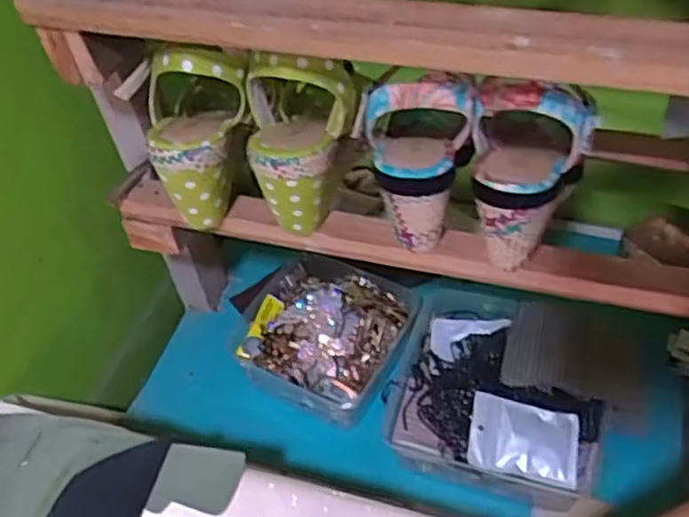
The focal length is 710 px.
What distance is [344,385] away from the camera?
0.71 m

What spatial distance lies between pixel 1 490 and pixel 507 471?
1.371 ft

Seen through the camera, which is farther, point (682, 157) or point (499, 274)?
point (682, 157)

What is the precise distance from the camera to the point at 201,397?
78.5 centimetres

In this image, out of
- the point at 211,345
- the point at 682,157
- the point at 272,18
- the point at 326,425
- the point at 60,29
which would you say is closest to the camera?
the point at 272,18

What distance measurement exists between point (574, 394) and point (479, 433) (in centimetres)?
9.7

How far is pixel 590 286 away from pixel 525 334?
0.19 metres

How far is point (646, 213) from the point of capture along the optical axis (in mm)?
883

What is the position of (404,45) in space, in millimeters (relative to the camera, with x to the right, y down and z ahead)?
(35, -126, 417)

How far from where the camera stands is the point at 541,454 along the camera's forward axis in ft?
2.07

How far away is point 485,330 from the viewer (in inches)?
29.30

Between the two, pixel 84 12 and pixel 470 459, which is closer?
pixel 84 12

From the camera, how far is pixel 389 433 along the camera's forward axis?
66.0cm

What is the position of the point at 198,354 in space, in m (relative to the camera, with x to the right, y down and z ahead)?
(-0.168, 0.111, 0.820)

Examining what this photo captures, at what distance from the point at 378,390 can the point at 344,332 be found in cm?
6.9

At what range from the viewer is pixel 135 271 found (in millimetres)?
798

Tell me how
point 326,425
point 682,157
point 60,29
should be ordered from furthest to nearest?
point 326,425
point 682,157
point 60,29

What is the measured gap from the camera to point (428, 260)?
559 millimetres

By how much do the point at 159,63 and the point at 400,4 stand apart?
0.20 metres

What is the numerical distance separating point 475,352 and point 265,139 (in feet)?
1.08

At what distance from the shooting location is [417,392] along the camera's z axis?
2.296 ft

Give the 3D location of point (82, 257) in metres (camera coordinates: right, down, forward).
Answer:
(-0.272, -0.001, 0.744)
